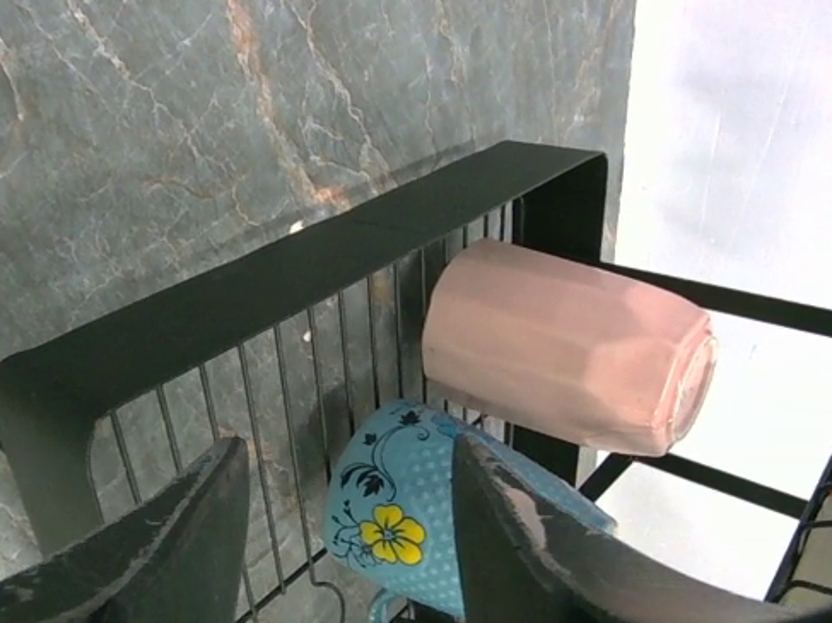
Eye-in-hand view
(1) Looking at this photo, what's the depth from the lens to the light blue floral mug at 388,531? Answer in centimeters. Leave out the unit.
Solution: 30.2
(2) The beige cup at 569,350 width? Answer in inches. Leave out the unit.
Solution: 2.9
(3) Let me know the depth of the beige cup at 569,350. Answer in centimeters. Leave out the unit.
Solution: 30.3
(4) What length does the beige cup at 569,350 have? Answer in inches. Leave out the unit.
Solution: 4.8
